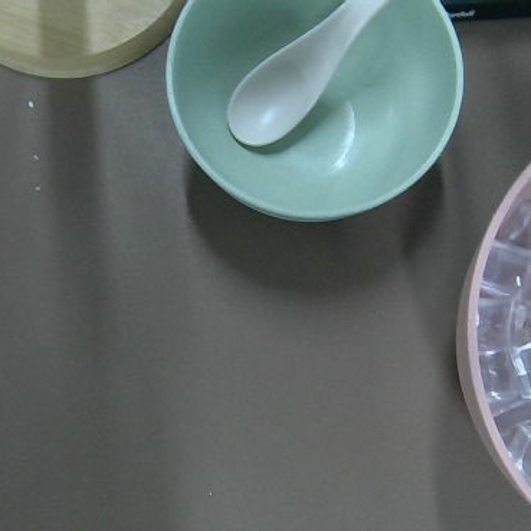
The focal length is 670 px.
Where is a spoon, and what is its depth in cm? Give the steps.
Location: (284, 87)
Edge pixels: (287, 44), (327, 84)
Apparent size = sqrt((327 - 287)^2 + (84 - 44)^2) = 57 px
True size: about 2.8 cm
Depth = focal length * true size / apparent size = 670 * 2.8 / 57 = 32.9 cm
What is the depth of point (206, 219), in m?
0.350
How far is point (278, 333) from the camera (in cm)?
34.4
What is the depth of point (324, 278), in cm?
34.7
